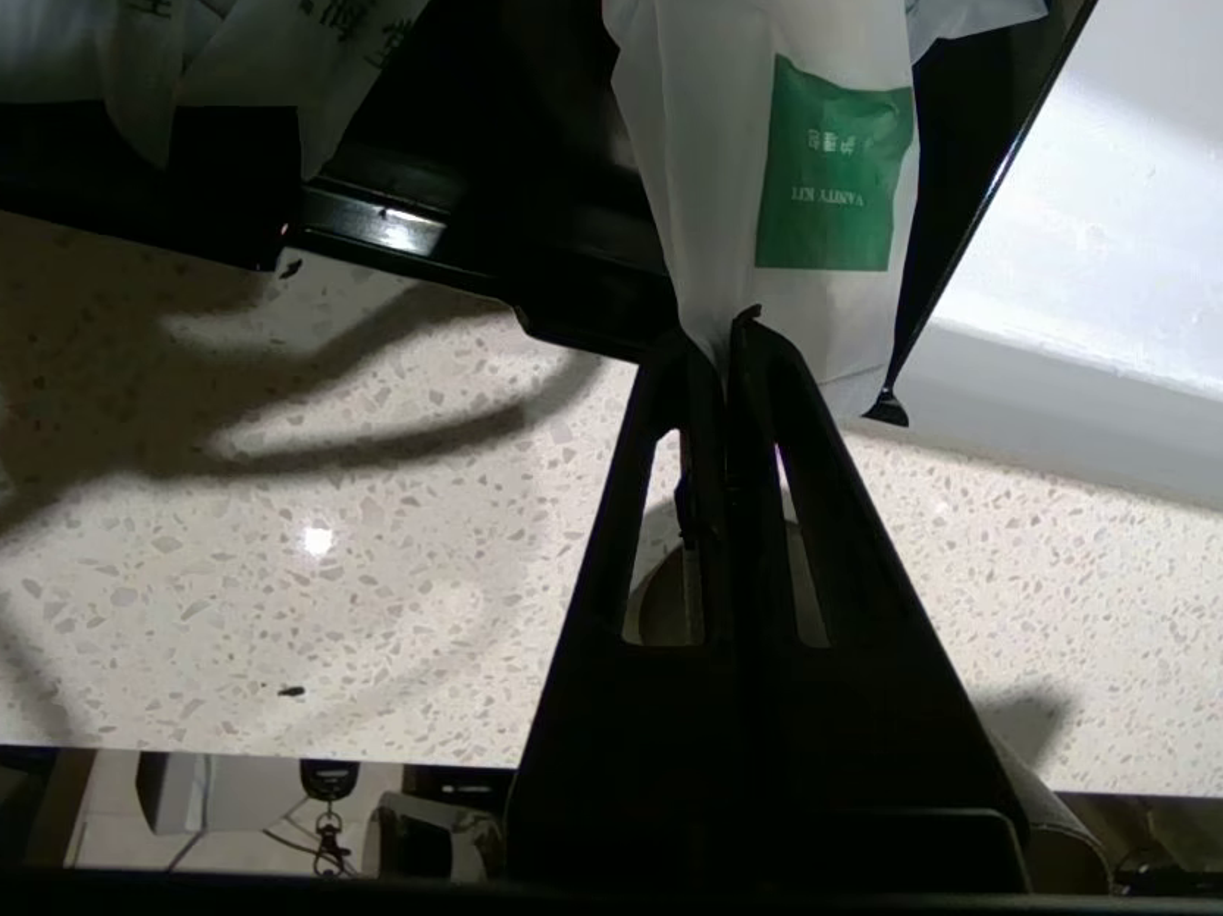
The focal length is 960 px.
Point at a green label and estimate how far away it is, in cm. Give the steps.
Pixel: (837, 128)
Edges: (825, 269), (845, 88)
Size in the image = sqrt((845 - 825)^2 + (269 - 88)^2) = 182 px
True size ≈ 2.7 cm
Depth = focal length * true size / size in the image = 960 * 2.7 / 182 = 14.2 cm
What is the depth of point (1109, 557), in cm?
32.1
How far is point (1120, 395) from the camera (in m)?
0.425
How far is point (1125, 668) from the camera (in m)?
0.349
